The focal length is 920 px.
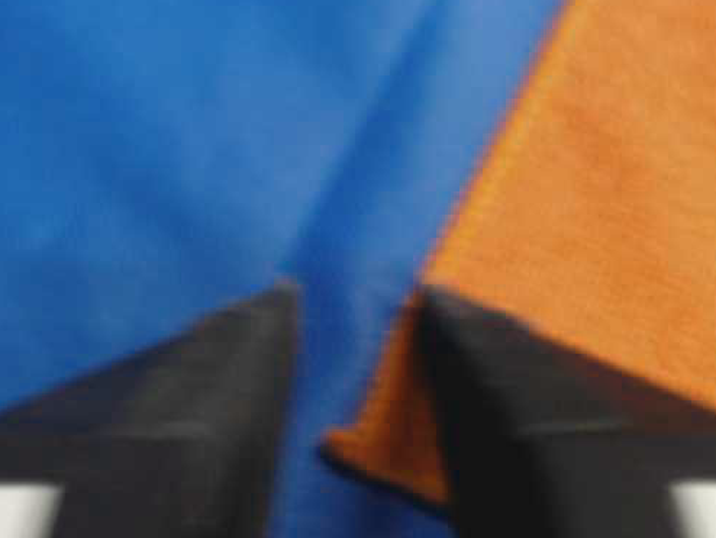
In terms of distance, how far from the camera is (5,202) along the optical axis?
16.0 centimetres

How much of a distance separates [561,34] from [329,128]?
1.86 inches

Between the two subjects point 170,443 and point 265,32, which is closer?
point 170,443

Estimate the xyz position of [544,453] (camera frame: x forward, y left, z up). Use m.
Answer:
(0.077, -0.015, -0.015)

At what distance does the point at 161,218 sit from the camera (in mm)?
163

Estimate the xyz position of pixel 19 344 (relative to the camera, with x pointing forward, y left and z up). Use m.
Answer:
(0.152, 0.057, -0.013)

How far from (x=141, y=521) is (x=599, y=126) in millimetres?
126

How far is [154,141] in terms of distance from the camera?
16.8 cm

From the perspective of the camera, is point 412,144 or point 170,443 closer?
point 170,443

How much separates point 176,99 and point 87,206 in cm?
2.6

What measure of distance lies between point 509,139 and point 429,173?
16mm

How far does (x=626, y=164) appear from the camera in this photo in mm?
169

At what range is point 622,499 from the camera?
2.82 inches

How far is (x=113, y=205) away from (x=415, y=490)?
0.244 ft

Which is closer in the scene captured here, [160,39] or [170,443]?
[170,443]

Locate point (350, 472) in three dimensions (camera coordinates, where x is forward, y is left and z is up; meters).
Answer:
(0.163, 0.001, -0.036)

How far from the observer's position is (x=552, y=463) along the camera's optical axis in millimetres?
75

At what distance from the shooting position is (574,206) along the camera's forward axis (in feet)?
0.54

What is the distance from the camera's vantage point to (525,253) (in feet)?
0.53

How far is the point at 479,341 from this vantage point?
0.12 metres
